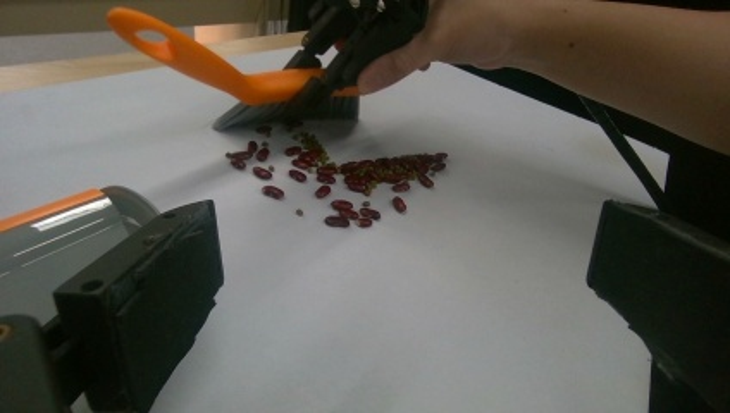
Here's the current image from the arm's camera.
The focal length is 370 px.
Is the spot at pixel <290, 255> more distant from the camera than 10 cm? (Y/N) Y
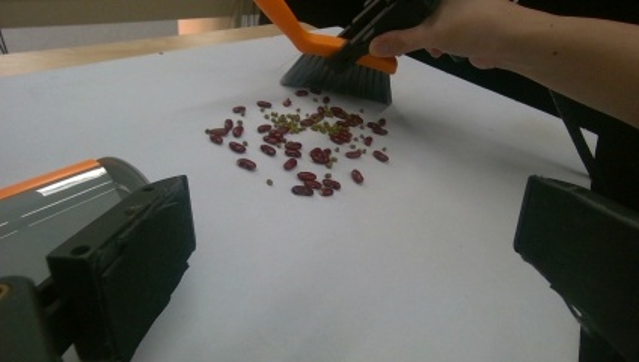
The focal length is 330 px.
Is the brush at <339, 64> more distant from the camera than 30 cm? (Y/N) Y
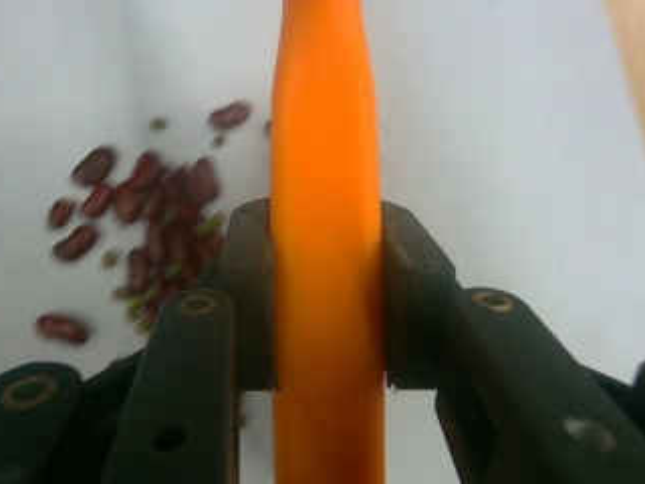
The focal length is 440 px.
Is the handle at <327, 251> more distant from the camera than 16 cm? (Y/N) N
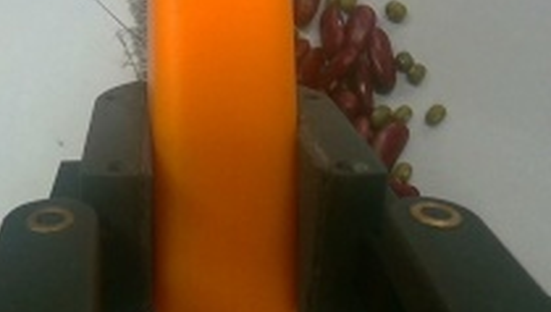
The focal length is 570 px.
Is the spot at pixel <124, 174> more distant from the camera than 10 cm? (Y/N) N
